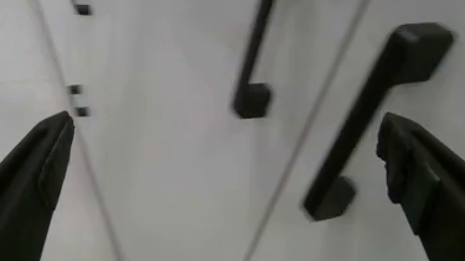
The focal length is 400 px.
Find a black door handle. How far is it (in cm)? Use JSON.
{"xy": [418, 43], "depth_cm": 13.7}
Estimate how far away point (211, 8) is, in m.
0.301
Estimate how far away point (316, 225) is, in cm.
22.4
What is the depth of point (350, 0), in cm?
18.1
